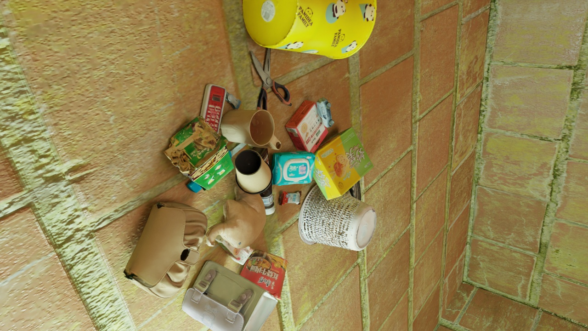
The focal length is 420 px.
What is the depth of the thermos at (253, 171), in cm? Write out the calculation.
Opposite edges: (252, 149), (252, 194)
Real size across the view: about 10.5 cm
Size in the image = 194 - 149 = 45 px
Distance from the camera = focal length * real size / size in the image = 420 * 10.5 / 45 = 98.0 cm
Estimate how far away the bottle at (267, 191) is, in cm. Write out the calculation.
Opposite edges: (259, 147), (271, 214)
Real size across the view: about 18.4 cm
Size in the image = sqrt((271 - 259)^2 + (214 - 147)^2) = 68 px
Distance from the camera = focal length * real size / size in the image = 420 * 18.4 / 68 = 113.6 cm
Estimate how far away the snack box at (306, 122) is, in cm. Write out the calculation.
Opposite edges: (329, 102), (295, 147)
Real size across the view: about 16.7 cm
Size in the image = sqrt((329 - 295)^2 + (147 - 102)^2) = 56 px
Distance from the camera = focal length * real size / size in the image = 420 * 16.7 / 56 = 125.2 cm
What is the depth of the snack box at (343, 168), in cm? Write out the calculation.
Opposite edges: (314, 180), (364, 149)
Real size across the view: about 18.9 cm
Size in the image = sqrt((364 - 314)^2 + (180 - 149)^2) = 59 px
Distance from the camera = focal length * real size / size in the image = 420 * 18.9 / 59 = 134.5 cm
